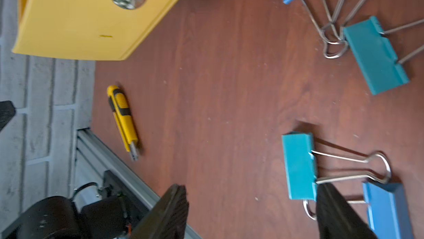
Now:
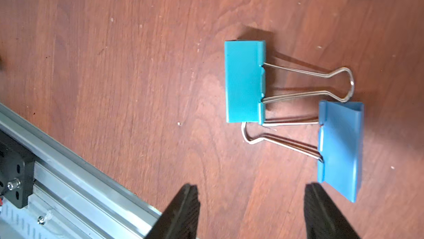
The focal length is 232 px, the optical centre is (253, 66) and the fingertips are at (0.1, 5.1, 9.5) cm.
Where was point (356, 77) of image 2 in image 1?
[390, 161]
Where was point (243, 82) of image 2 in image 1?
[299, 166]
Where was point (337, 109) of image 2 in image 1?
[376, 190]
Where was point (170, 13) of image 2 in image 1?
[245, 113]
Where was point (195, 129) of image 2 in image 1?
[269, 204]
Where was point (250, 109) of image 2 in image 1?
[306, 188]
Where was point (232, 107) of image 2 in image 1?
[292, 186]
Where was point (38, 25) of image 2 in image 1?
[165, 124]
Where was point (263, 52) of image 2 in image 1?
[310, 143]
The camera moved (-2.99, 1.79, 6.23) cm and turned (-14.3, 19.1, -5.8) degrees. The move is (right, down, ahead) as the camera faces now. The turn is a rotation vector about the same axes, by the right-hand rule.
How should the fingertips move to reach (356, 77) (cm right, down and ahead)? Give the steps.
In image 1: (390, 161)
Lens distortion: small
Corrected for the turn = (390, 161) rotated by (14.3, -19.1, 5.8) degrees = (289, 99)
Disparity in x = 289 - 356 = -67 px
Pixels from centre = 289 - 253 = 36 px
Depth = (focal length · move right - pixels from centre · move ahead) / disparity = (232 · (-2.99) - 36 · 6.23) / (-67) = (-693.68 - 224.28) / (-67) = -917.96 / (-67) = 13.7 cm
Right of the camera = (x - centre x) · depth / focal length = (356 - 253) · 13.7 / 232 = 6.1 cm
Down from the camera = (y - centre y) · depth / focal length = (77 - 66) · 13.7 / 232 = 0.6 cm
Offset = (right, down, depth) - fingertips = (6.1, 0.6, 13.7) - (0.1, 5.1, 9.5) = (6.0, -4.5, 4.2) cm
Between the fingers? no
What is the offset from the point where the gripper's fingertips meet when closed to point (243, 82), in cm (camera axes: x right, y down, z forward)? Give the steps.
In image 1: (299, 166)
Lens distortion: small
Corrected for the turn = (299, 166) rotated by (14.3, -19.1, 5.8) degrees = (213, 102)
Disparity in x = 213 - 243 = -30 px
Pixels from centre = 213 - 253 = -40 px
Depth = (focal length · move right - pixels from centre · move ahead) / disparity = (232 · (-2.99) - (-40) · 6.23) / (-30) = (-693.68 - (-249.2)) / (-30) = -444.48 / (-30) = 14.8 cm
Right of the camera = (x - centre x) · depth / focal length = (243 - 253) · 14.8 / 232 = -0.6 cm
Down from the camera = (y - centre y) · depth / focal length = (82 - 66) · 14.8 / 232 = 1.0 cm
Offset = (right, down, depth) - fingertips = (-0.6, 1.0, 14.8) - (0.1, 5.1, 9.5) = (-0.7, -4.1, 5.3) cm
Between the fingers? no
